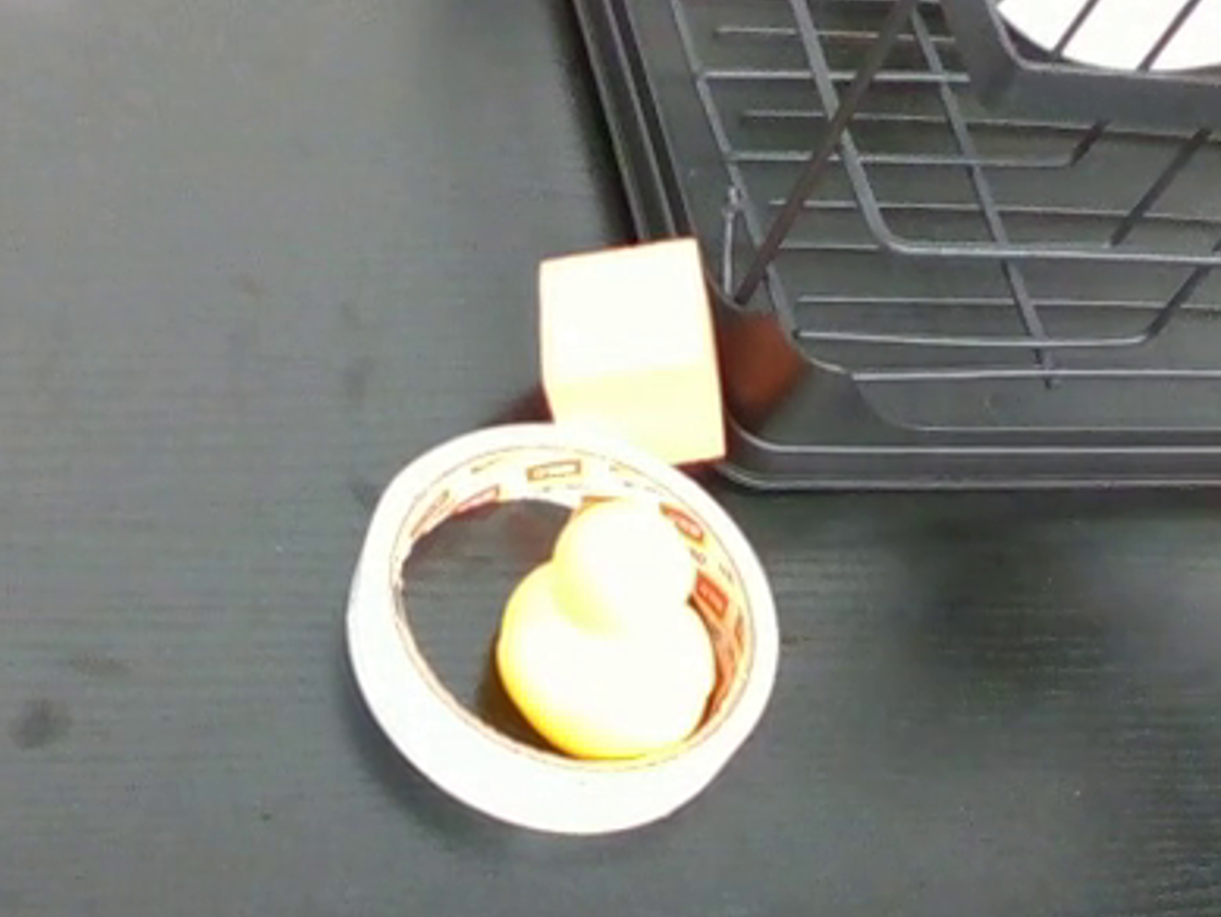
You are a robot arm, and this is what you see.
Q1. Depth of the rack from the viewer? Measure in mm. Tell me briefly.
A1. 489 mm.

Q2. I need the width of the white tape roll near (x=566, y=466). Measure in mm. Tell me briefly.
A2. 93 mm

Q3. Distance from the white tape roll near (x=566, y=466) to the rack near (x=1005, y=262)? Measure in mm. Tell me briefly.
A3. Approximately 135 mm.

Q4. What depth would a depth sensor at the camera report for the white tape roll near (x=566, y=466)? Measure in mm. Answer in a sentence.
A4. I'd say 443 mm.

